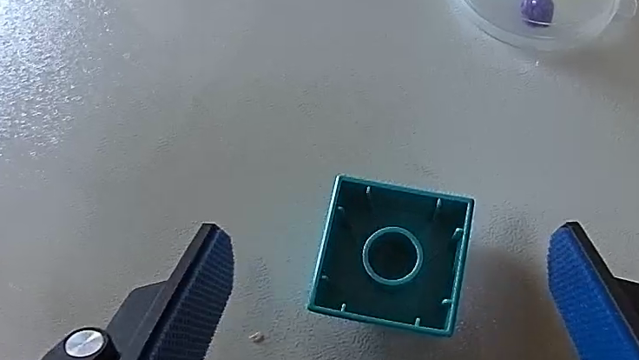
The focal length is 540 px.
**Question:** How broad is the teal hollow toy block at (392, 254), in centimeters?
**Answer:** 3.2cm

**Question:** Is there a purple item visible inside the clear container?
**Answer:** Yes, a purple item is visible inside the clear container.

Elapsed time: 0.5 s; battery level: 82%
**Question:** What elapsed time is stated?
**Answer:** 0.5 s

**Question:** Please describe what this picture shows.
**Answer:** The picture shows a teal, square, hollow block with a ring at its centre resting on a grey surface between two gripper fingers with blue pads, with part of a clear round container holding a purple item at the upper right.

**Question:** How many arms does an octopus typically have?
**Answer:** Eight arms

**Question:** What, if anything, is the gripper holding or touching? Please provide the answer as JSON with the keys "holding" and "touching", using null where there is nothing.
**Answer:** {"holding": null, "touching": null}

